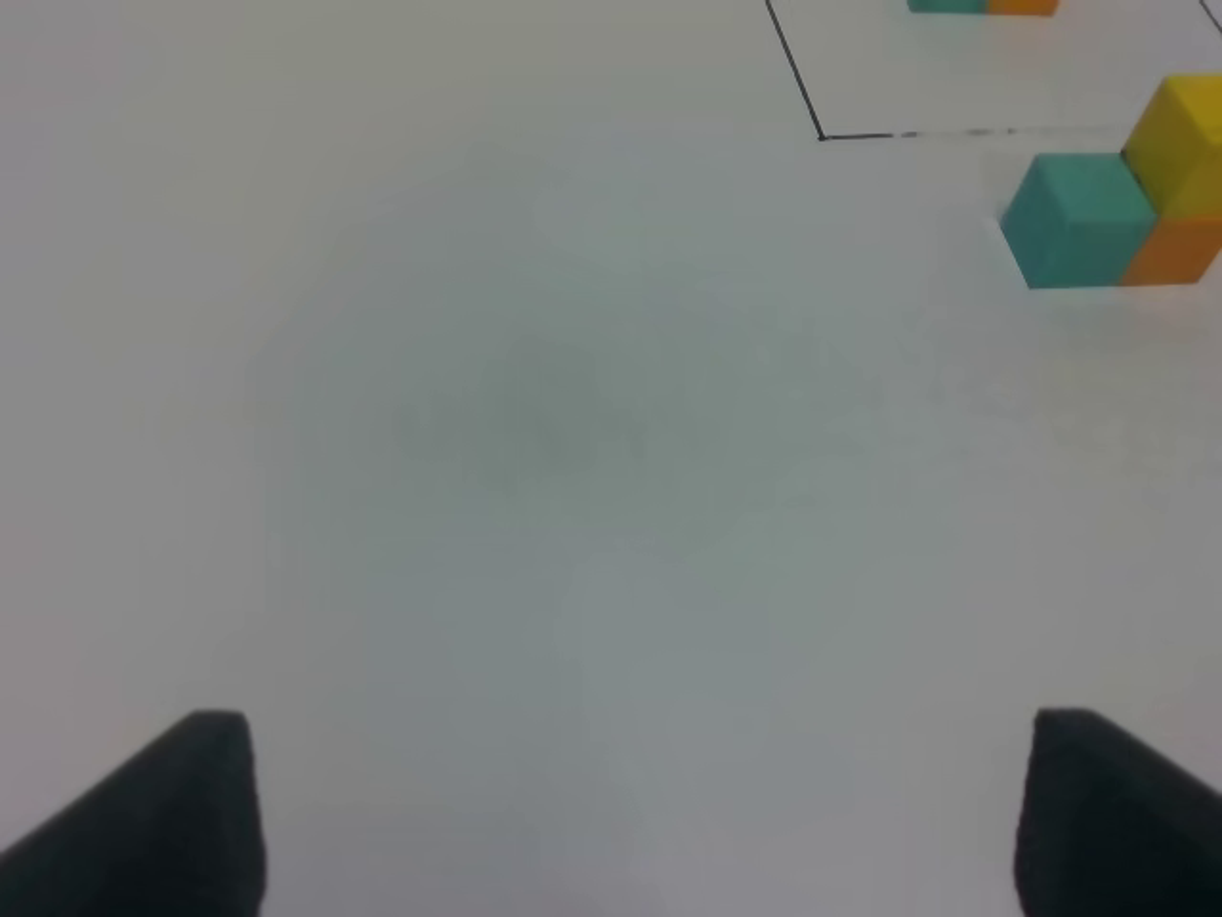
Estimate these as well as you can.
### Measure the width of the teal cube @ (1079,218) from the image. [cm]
6.2 cm

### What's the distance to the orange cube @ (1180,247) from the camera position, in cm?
48.8 cm

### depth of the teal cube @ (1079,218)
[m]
0.469 m

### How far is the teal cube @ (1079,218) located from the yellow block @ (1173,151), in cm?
4.3 cm

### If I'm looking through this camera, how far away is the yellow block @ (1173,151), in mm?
462 mm

